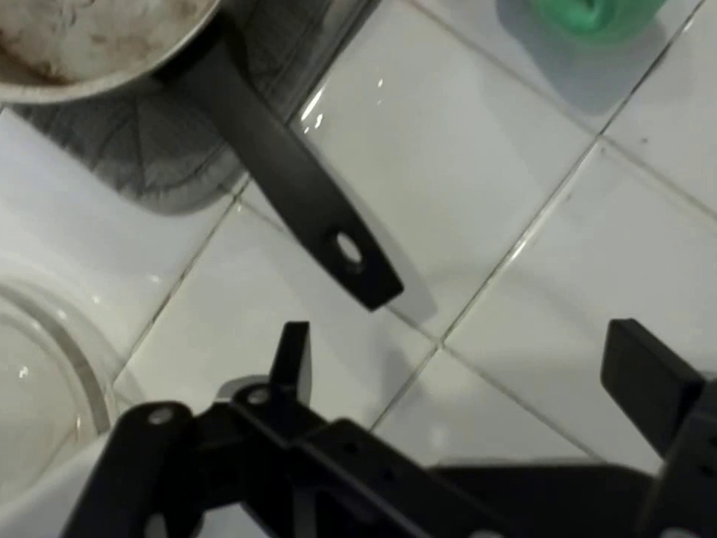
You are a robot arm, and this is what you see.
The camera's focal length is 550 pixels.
Input: How far off is point column 455, row 130 from whoever took this picture, in cm?
Output: 23.6 centimetres
Input: Calculate the distance from point column 455, row 130 to point column 677, row 107. Measure in cm.
Output: 9.1 centimetres
Input: how about point column 566, row 34, is it farther than 13 centimetres from the camera
True or false?
Output: true
Input: Compute the depth of point column 615, row 95 in camera coordinates. Measure in cm.
Output: 22.8 centimetres
Input: Point column 393, row 96 or point column 579, row 495, which one's closer?
Output: point column 579, row 495
Input: the depth at point column 168, row 180, in cm?
Output: 24.4 centimetres
Input: Measure how far point column 579, row 495 and point column 566, row 34 are from each other. Measure in cm.
Output: 16.4 centimetres
